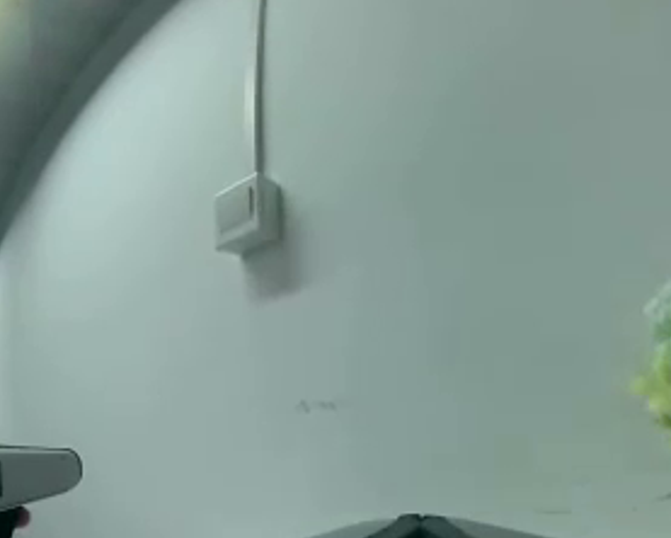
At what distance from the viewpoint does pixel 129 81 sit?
40.91 inches

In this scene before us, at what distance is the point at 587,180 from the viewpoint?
0.303 meters

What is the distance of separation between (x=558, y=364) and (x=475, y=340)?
3.30 inches

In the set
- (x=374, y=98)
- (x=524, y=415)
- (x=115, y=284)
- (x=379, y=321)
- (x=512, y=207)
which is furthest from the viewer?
(x=115, y=284)

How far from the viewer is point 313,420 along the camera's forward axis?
0.431m

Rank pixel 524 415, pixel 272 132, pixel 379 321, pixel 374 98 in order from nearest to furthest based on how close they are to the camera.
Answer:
1. pixel 524 415
2. pixel 379 321
3. pixel 374 98
4. pixel 272 132

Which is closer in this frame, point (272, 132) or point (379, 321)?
point (379, 321)

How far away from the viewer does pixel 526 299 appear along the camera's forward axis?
31.5 centimetres

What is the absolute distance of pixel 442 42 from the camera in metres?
0.434

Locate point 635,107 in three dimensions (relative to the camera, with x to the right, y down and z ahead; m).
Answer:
(0.283, -0.178, 0.286)

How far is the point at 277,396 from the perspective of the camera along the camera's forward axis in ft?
1.546

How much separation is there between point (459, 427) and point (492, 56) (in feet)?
1.378

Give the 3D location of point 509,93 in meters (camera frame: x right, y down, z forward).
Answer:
(0.180, -0.201, 0.368)

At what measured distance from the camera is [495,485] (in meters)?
0.291

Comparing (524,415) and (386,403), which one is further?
(386,403)

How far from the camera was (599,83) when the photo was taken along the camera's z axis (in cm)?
31.2

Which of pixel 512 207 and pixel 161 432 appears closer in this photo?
pixel 512 207

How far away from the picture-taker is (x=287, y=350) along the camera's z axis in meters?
0.475

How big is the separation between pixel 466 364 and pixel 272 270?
0.962ft

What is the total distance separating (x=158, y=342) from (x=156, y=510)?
0.334 metres

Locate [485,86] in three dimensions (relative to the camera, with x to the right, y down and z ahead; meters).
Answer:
(0.159, -0.214, 0.386)

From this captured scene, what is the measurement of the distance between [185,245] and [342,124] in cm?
34.6

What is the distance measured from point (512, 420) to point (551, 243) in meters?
0.176
